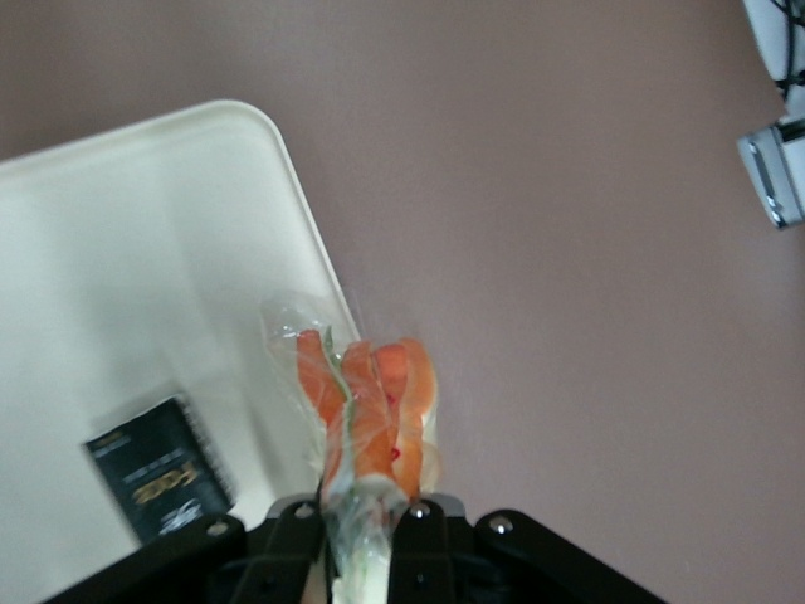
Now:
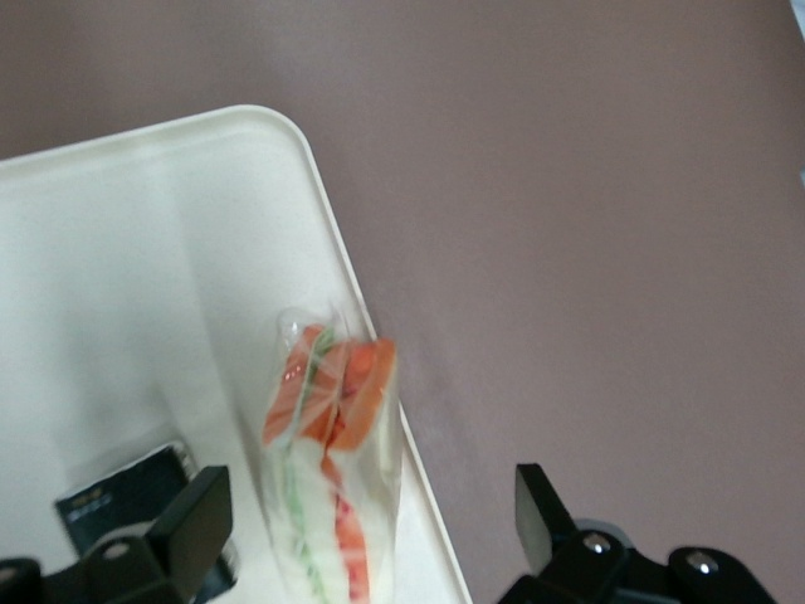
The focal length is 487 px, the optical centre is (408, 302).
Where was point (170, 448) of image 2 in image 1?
[173, 399]
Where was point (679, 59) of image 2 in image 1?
[621, 40]
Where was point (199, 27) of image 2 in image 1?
[178, 28]
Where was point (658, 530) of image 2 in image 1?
[595, 459]
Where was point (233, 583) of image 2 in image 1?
[231, 506]
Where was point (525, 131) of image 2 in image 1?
[477, 113]
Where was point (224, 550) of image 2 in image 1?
[224, 479]
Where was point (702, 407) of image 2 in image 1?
[636, 355]
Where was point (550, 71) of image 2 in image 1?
[500, 56]
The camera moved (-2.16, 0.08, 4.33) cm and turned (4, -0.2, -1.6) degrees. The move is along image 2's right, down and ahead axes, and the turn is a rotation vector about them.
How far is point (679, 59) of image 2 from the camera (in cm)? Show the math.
Match in image 1: (621, 40)
Lens distortion: small
Without the rotation = (621, 40) rotated by (-4, 0.2, 1.6) degrees = (622, 88)
Shift in x = 622 - 679 = -57 px
Pixels from centre = 622 - 408 = 214 px
Depth = (focal length * move right - pixels from centre * move ahead) / shift = (487 * (-2.16) - 214 * 4.33) / (-57) = (-1051.92 - 926.62) / (-57) = -1978.54 / (-57) = 34.7 cm
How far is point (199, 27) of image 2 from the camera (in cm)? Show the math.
Match in image 1: (178, 28)
Lens distortion: small
Without the rotation = (178, 28) rotated by (-4, 0.2, 1.6) degrees = (195, 66)
Shift in y = 66 - 27 = 39 px
Pixels from centre = 66 - 302 = -236 px
Depth = (focal length * move down - pixels from centre * move ahead) / shift = (487 * 0.08 - (-236) * 4.33) / 39 = (38.96 - (-1021.88)) / 39 = 1060.84 / 39 = 27.2 cm
